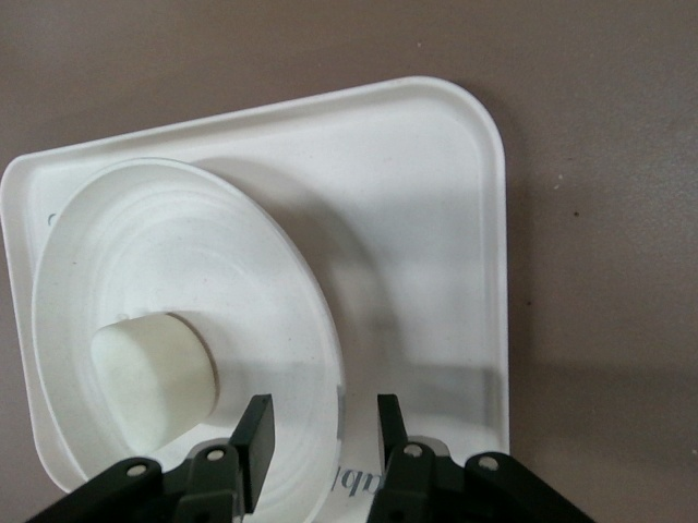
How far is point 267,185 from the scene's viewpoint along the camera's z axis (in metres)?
0.20

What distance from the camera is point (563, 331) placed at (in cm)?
15.5

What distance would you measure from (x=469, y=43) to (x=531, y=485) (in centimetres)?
14.5

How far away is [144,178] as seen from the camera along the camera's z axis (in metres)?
0.20

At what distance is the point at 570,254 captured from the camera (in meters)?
0.15

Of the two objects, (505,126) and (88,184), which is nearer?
(505,126)

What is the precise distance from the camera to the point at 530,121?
5.91 inches

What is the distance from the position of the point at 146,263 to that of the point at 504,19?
0.664ft

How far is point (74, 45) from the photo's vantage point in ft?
0.79

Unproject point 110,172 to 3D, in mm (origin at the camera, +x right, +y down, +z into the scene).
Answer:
(-113, -43, 197)

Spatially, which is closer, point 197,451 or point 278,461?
point 197,451

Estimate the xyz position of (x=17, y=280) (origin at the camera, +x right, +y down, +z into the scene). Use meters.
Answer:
(-0.224, 0.012, 0.280)

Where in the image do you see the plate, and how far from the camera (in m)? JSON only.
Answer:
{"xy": [164, 251], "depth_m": 0.221}

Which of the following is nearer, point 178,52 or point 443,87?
point 443,87

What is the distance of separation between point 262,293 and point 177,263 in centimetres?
5.4

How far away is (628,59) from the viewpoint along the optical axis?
0.14 metres

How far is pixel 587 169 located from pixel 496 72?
0.05 m

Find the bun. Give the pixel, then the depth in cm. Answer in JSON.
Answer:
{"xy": [147, 376], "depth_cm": 19.0}

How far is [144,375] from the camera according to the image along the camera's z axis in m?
0.19
